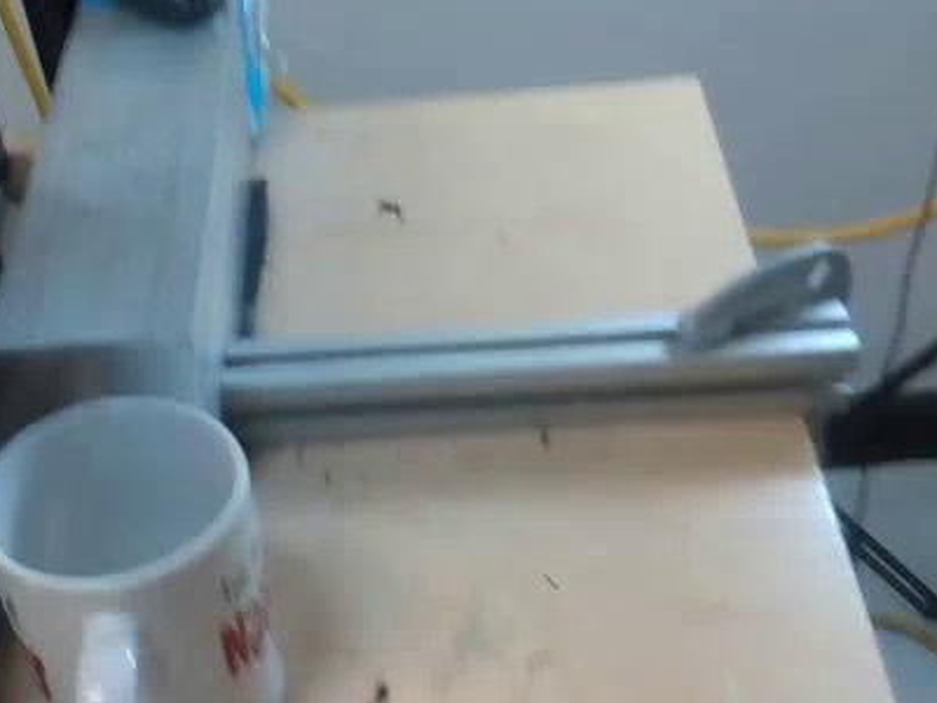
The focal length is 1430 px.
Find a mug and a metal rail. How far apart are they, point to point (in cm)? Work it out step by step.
Mug: at (130, 584), depth ≈ 39.3 cm
Metal rail: at (528, 362), depth ≈ 54.1 cm
Difference in the image plane ≈ 15.7 cm
Depth difference = 54.1 − 39.3 = 14.8 cm
Distance = √(difference in the image plane² + depth difference²) = √(15.7² + 14.8²) = 21.6 cm
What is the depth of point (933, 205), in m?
1.367
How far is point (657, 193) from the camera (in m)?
0.670
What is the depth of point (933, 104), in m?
1.308
